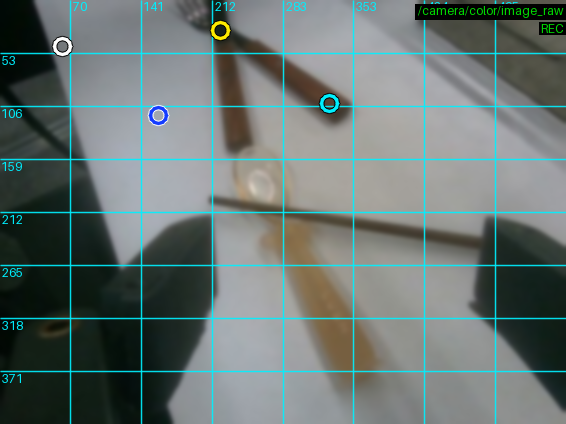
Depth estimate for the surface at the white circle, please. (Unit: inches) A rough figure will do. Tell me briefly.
13 in or so.
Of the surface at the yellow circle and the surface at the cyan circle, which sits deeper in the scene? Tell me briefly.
The surface at the yellow circle is the more distant one.
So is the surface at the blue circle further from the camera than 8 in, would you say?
yes
